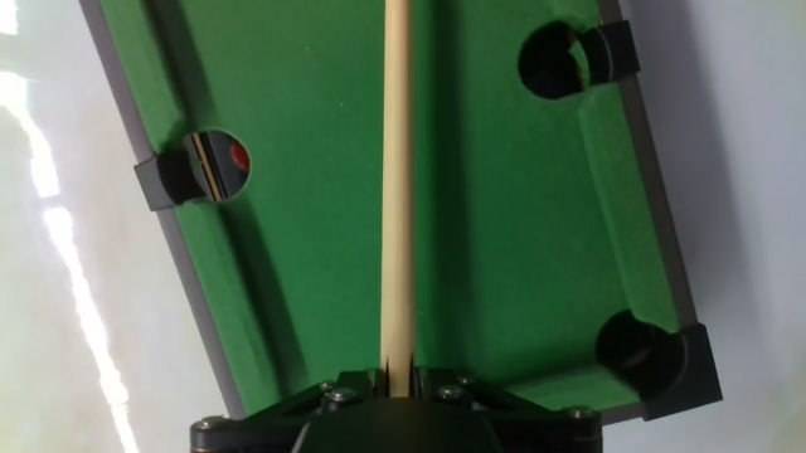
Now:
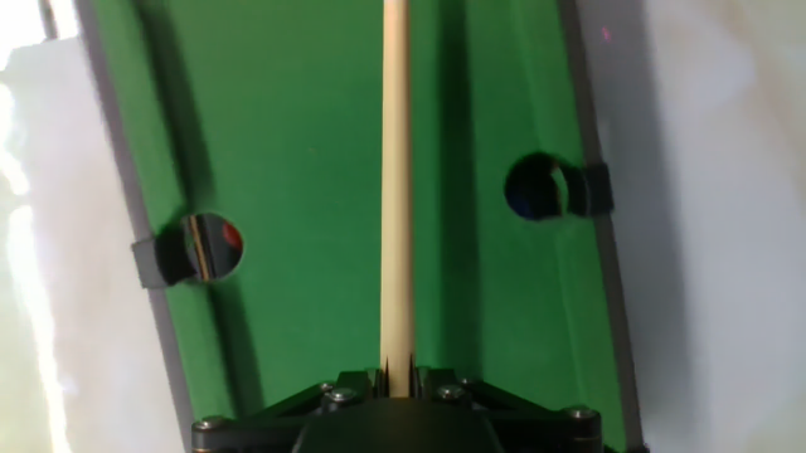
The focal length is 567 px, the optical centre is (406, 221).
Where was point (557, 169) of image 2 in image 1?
[575, 42]
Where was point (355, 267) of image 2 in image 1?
[368, 171]
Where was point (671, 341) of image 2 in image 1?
[720, 229]
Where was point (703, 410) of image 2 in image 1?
[762, 301]
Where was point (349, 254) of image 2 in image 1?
[360, 158]
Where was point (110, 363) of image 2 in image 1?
[138, 309]
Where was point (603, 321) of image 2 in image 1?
[640, 196]
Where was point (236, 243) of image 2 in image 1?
[243, 162]
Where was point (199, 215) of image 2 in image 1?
[202, 133]
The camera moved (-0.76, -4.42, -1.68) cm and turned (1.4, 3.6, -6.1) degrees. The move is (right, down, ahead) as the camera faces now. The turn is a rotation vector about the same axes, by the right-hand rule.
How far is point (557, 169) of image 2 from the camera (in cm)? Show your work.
Match in image 1: (575, 42)
Lens distortion: small
With the camera's turn undone = (575, 42) rotated by (-1.4, -3.6, 6.1) degrees = (553, 77)
Parallax in y = 77 - 169 = -92 px
Pixels from centre = 77 - 221 = -144 px
Depth = (focal length × move down - pixels from centre × move ahead) / parallax = (567 × (-4.42) - (-144) × (-1.68)) / (-92) = (-2506.14 - 241.92) / (-92) = -2748.06 / (-92) = 29.9 cm
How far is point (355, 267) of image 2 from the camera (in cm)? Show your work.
Match in image 1: (368, 171)
Lens distortion: small
With the camera's turn undone = (368, 171) rotated by (-1.4, -3.6, 6.1) degrees = (337, 179)
Parallax in y = 179 - 267 = -88 px
Pixels from centre = 179 - 221 = -42 px
Depth = (focal length × move down - pixels from centre × move ahead) / parallax = (567 × (-4.42) - (-42) × (-1.68)) / (-88) = (-2506.14 - 70.56) / (-88) = -2576.7 / (-88) = 29.3 cm
